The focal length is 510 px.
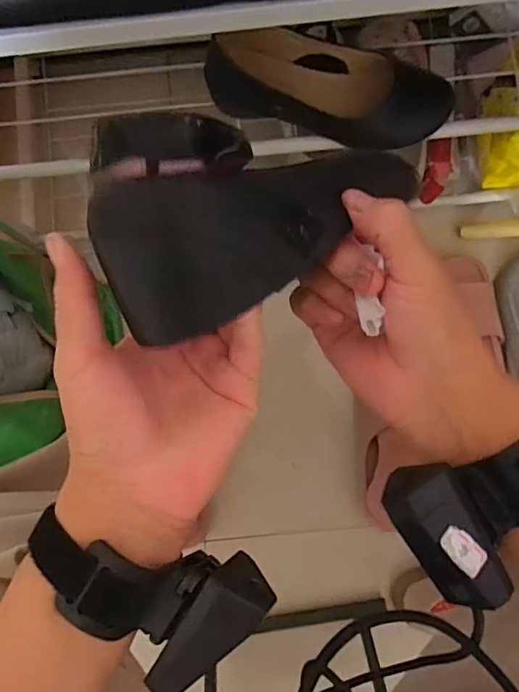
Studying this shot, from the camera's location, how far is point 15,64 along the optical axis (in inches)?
30.50

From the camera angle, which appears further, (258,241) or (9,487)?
(9,487)

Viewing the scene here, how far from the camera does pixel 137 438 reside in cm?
22.9

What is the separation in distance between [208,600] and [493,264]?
2.336 ft

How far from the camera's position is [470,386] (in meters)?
0.247

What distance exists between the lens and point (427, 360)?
0.829 ft

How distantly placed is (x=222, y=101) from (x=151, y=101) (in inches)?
15.24

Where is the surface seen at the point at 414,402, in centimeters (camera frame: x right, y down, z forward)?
(8.0, 2.9, 26.1)

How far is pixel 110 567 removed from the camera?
0.217 meters

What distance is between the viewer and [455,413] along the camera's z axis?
0.826ft

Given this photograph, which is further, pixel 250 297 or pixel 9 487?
pixel 9 487

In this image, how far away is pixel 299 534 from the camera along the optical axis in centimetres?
77.4

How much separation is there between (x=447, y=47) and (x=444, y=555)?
744 millimetres

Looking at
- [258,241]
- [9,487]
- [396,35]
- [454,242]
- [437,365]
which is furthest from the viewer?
[454,242]

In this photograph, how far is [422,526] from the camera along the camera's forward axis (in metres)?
0.228

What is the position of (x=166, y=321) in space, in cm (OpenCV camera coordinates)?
(-4.2, -1.1, 22.6)

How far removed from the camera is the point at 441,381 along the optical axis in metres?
0.252

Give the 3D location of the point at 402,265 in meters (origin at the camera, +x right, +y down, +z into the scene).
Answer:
(0.070, -0.039, 0.247)

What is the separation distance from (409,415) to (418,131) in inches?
15.39

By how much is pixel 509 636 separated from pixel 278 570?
504 mm

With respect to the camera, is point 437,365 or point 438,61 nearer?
point 437,365

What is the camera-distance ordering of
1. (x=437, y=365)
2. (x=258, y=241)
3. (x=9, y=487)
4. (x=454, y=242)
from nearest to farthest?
(x=258, y=241), (x=437, y=365), (x=9, y=487), (x=454, y=242)

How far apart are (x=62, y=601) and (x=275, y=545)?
1.994 ft
